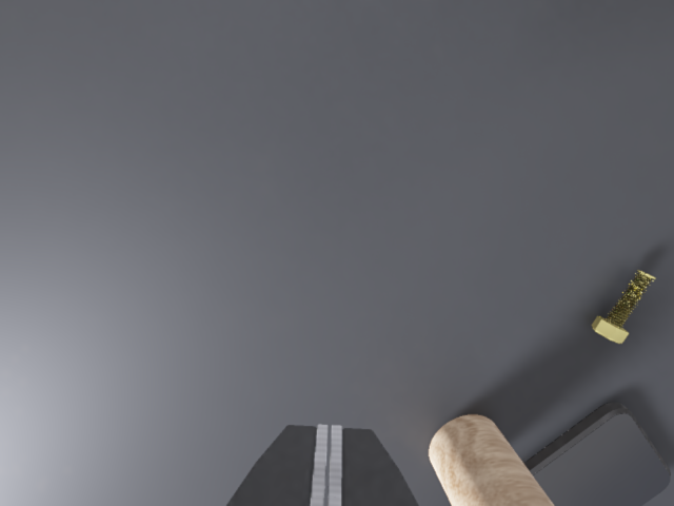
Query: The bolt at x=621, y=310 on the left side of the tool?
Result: no
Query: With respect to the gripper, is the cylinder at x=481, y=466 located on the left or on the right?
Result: right
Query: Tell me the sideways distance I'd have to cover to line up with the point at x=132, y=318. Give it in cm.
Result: 8.0 cm to the left
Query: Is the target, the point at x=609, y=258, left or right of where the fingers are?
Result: right
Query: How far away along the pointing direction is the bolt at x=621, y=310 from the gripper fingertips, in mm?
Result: 110 mm
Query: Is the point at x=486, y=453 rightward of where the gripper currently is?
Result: yes
